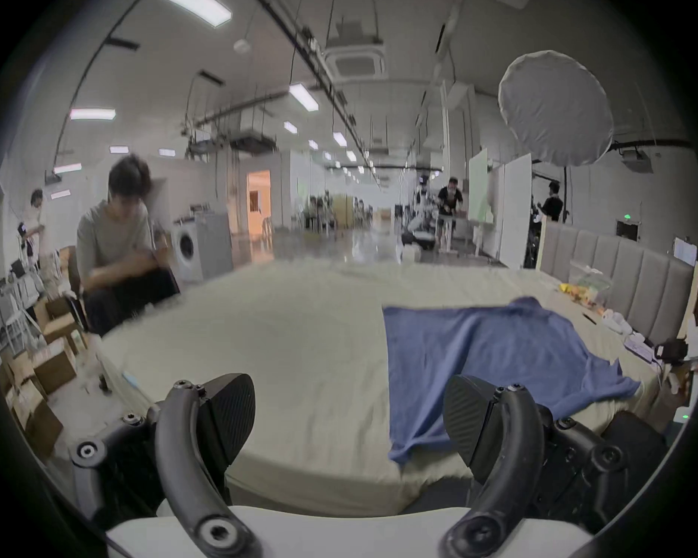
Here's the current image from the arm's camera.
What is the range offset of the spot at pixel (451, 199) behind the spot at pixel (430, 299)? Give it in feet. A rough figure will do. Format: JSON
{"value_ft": 11}
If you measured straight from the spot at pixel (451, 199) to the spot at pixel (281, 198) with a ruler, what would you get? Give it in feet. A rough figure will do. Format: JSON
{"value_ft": 18}
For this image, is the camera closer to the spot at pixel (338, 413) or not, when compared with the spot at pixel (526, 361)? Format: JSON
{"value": true}
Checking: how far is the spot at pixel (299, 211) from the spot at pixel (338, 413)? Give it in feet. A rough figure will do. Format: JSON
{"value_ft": 25}
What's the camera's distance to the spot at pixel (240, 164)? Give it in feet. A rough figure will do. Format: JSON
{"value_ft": 22}
